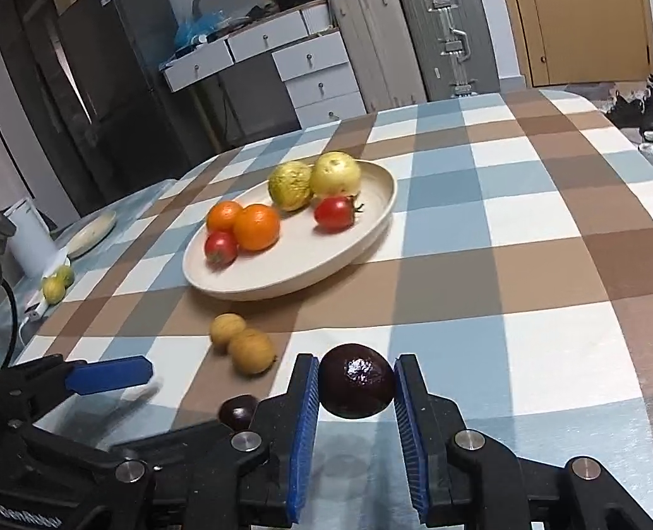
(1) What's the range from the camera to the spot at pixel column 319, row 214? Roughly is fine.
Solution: Around 1 foot.
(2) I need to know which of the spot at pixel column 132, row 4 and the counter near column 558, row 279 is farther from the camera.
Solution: It would be the spot at pixel column 132, row 4.
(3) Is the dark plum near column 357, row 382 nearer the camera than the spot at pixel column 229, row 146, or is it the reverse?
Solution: The dark plum near column 357, row 382, by the look of it.
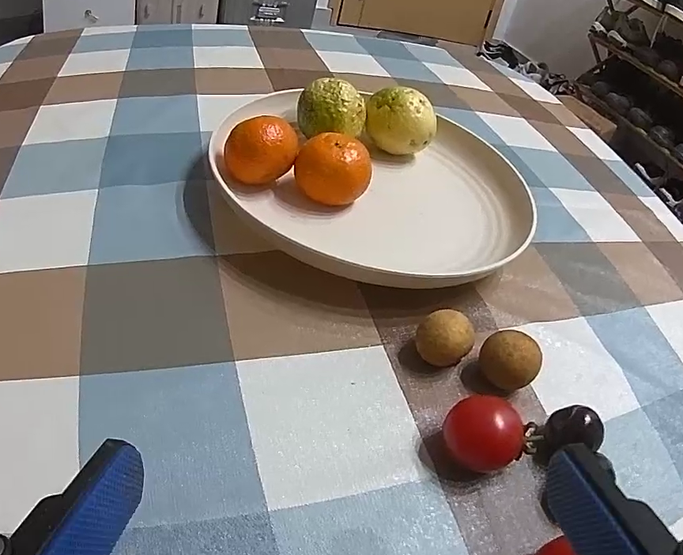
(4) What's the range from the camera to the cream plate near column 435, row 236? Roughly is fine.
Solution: Around 1 foot.
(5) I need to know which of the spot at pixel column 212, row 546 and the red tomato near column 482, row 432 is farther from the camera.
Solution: It would be the red tomato near column 482, row 432.
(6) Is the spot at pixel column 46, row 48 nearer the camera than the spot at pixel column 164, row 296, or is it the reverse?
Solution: The spot at pixel column 164, row 296, by the look of it.
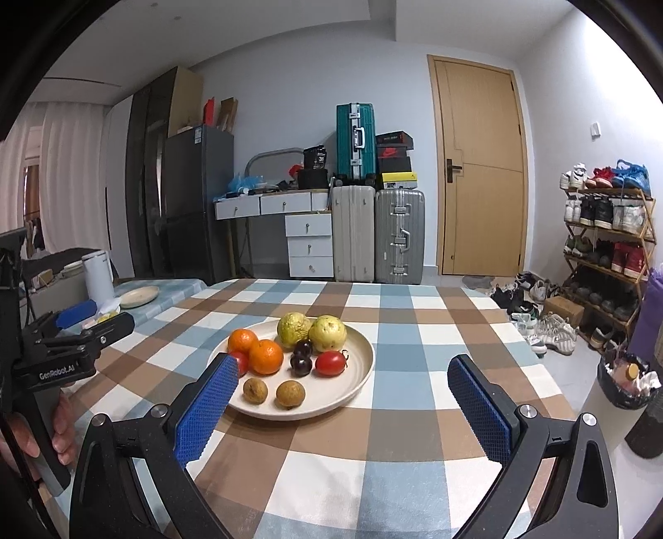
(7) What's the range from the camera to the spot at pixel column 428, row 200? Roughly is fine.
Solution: Around 7 feet.
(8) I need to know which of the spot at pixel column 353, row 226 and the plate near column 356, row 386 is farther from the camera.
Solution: It would be the spot at pixel column 353, row 226.
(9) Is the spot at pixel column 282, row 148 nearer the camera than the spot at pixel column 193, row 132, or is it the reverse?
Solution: The spot at pixel column 193, row 132, by the look of it.
